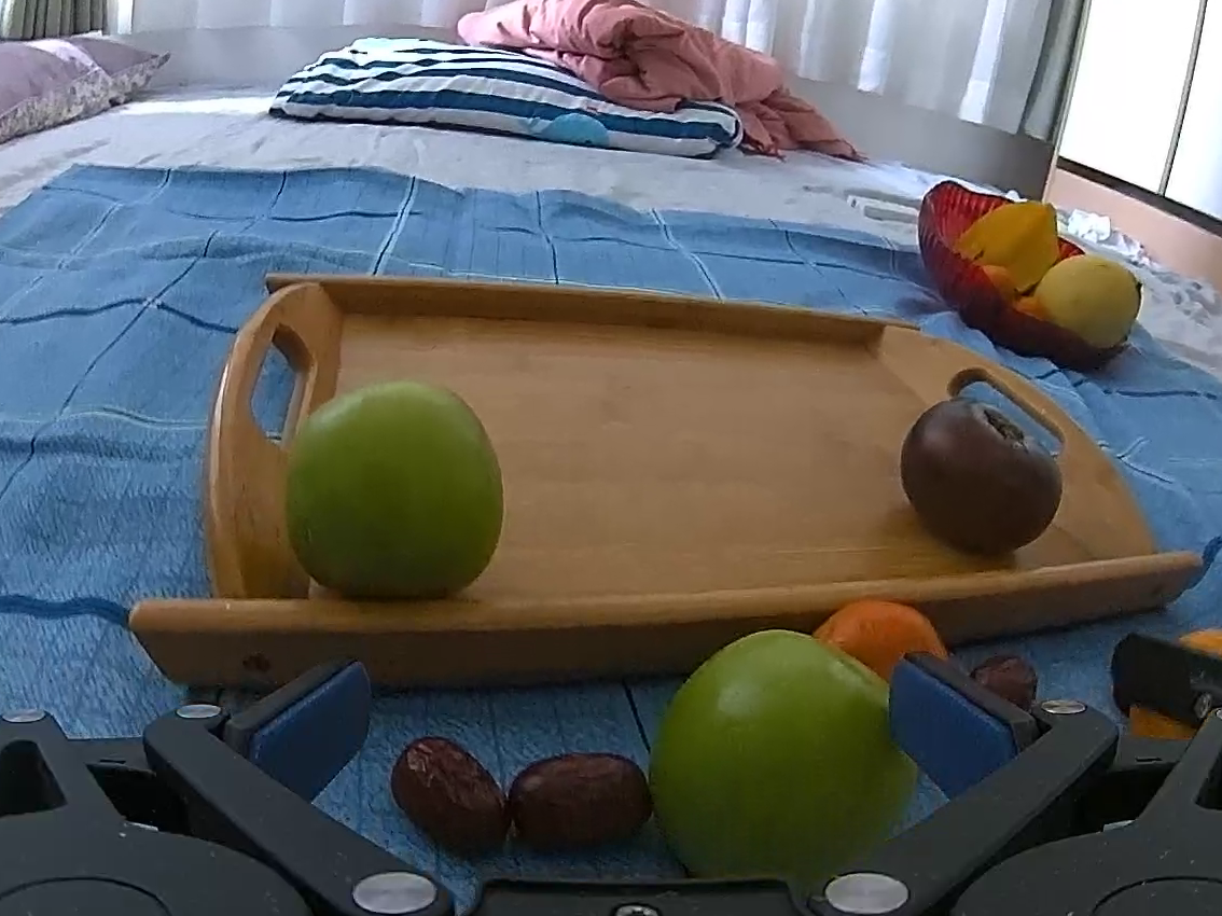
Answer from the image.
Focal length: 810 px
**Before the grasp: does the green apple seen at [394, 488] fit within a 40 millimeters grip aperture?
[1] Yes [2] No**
2

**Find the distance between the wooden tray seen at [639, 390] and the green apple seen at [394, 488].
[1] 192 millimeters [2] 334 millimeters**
1

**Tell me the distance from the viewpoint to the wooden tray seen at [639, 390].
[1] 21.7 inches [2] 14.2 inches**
2

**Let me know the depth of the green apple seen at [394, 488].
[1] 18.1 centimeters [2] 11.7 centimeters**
1

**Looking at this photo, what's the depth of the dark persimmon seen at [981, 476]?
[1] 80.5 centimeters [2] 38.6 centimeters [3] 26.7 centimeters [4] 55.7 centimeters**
3

